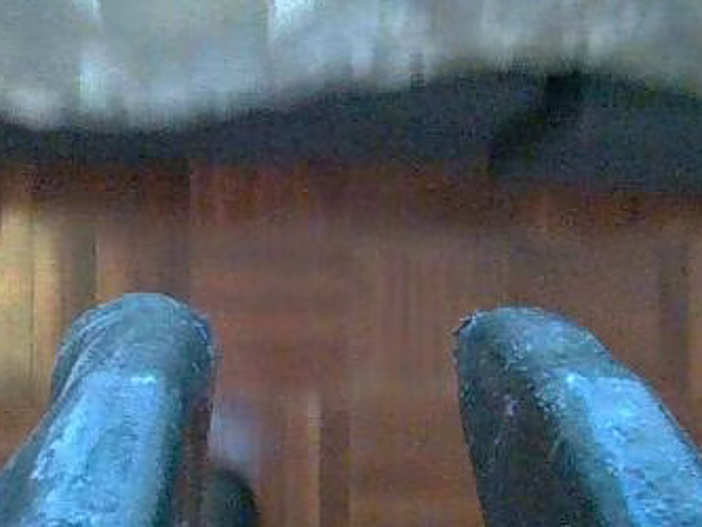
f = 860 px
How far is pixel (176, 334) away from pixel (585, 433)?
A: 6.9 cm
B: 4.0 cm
B
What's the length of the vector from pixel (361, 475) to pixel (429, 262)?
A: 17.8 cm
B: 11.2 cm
A
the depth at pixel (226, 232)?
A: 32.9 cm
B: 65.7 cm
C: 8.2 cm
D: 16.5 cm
B
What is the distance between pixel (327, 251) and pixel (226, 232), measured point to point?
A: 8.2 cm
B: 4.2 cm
A
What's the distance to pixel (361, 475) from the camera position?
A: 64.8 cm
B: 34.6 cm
A
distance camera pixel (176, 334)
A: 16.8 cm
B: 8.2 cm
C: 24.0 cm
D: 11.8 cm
B
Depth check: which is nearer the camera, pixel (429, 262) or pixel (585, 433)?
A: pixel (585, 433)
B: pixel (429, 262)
A
